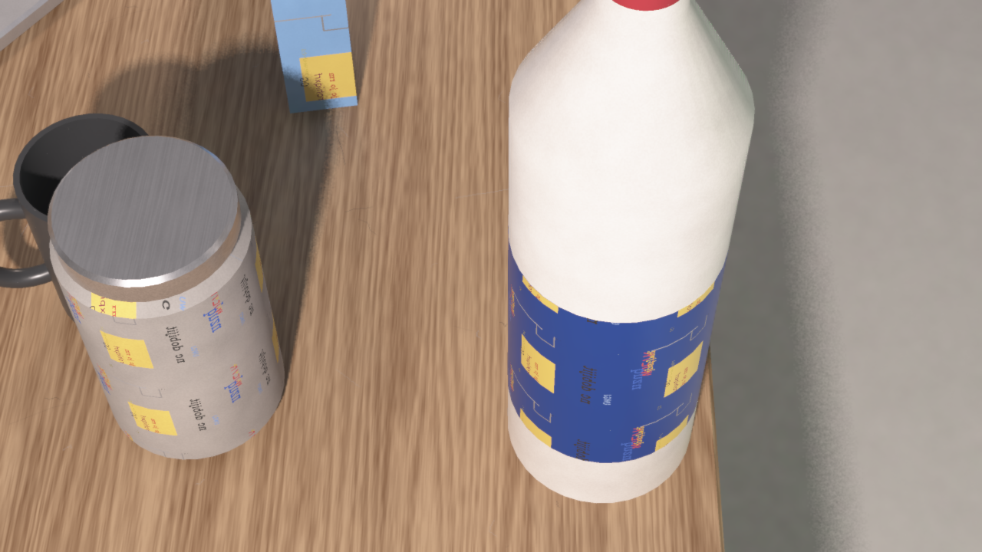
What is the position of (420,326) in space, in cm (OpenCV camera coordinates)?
(-3.5, 2.5, 79.1)

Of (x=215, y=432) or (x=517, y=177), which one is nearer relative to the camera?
(x=517, y=177)

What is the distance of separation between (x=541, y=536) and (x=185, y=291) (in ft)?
0.666

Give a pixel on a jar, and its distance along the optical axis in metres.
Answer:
(168,294), 0.638 metres

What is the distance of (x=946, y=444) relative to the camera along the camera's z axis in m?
1.613

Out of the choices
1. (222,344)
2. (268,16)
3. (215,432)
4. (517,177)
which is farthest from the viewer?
(268,16)

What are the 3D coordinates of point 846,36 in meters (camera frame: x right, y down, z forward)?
(0.433, -0.292, 1.930)

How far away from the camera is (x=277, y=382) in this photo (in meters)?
0.749

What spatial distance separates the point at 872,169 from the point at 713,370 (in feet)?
1.103

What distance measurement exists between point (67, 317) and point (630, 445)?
29.7cm

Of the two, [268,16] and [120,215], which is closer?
[120,215]

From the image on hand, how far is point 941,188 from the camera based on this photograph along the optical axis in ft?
5.898

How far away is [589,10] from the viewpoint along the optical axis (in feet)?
1.725

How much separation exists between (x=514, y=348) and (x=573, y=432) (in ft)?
0.150

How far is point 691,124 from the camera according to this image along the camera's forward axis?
1.756 feet

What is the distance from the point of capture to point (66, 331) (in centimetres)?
79.1

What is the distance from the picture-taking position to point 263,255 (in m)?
0.816

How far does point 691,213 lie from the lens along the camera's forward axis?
0.558 m
